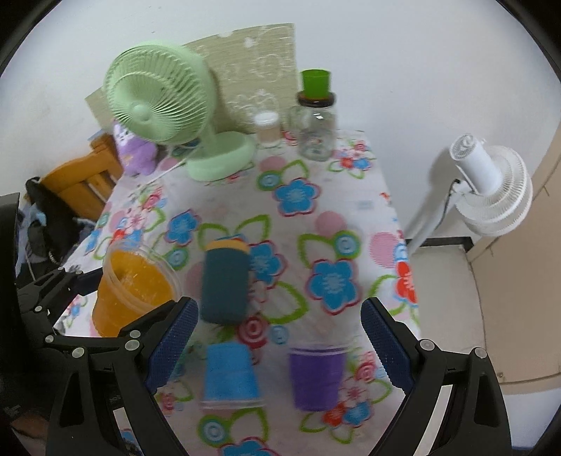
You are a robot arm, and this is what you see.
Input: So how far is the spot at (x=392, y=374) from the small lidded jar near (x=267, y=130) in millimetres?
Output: 478
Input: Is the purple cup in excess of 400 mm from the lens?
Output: Nope.
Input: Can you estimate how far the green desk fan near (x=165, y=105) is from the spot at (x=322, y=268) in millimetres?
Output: 340
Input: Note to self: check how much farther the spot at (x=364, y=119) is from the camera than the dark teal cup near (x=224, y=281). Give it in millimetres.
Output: 202
